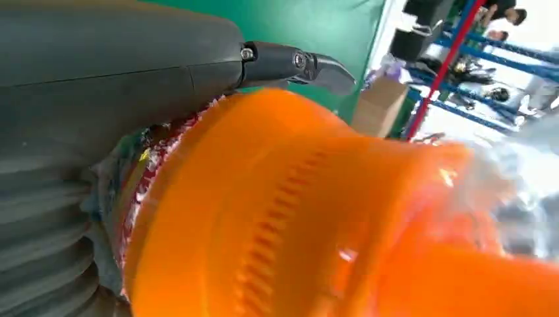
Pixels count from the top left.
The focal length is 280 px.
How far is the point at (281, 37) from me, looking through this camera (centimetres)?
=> 44.4 centimetres
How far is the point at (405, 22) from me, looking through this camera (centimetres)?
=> 81.7 centimetres
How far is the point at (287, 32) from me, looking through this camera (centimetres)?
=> 44.9 centimetres
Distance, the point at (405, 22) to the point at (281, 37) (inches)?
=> 22.0 inches
